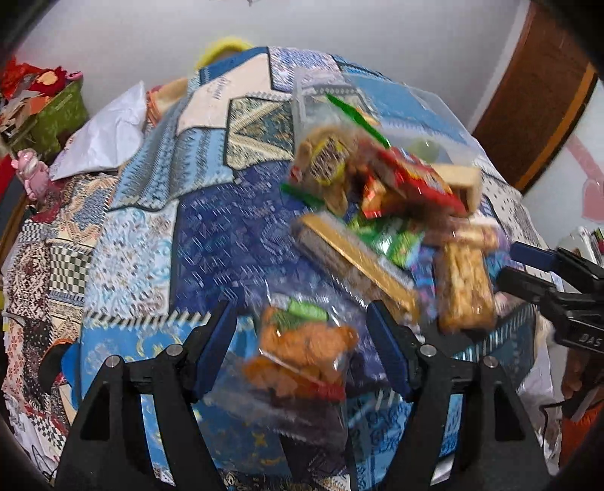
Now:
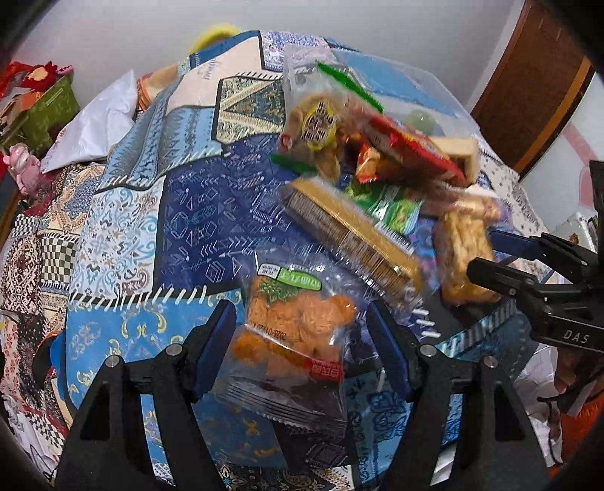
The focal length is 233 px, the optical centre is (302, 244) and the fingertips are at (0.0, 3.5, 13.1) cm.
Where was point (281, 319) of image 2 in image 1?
[290, 346]
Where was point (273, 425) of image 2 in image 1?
[280, 437]
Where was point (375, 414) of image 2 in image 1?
[372, 430]
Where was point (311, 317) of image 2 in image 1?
[317, 344]
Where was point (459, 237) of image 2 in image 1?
[457, 268]
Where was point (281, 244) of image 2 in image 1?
[291, 275]
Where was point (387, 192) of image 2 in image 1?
[390, 224]
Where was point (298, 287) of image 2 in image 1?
[306, 319]
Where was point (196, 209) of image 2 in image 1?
[209, 237]
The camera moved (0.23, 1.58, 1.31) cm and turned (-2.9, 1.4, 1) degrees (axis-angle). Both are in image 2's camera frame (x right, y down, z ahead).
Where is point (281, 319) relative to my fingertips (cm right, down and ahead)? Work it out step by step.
In image 1: (290, 346)
Lens distortion: too large to triangulate
Depth: about 12.5 cm
Right of the camera: about -1.2 cm
Down from the camera: about 4.2 cm
From the fingertips = (right, down, depth) - fingertips = (-1.2, 4.2, 12.5) - (0.0, 3.5, 13.1) = (-1.2, 0.7, -0.6) cm
Would closing now pinch that exact spot? yes
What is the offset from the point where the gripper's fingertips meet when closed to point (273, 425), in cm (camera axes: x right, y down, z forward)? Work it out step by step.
In image 1: (280, 437)
Lens distortion: too large to triangulate
Depth: about 11.4 cm
Right of the camera: about -1.8 cm
Down from the camera: about 11.5 cm
From the fingertips = (right, down, depth) - fingertips = (-1.8, 11.5, 11.4) - (0.0, 3.5, 13.1) = (-1.8, 8.0, -1.7) cm
Would closing now pinch that exact spot? no
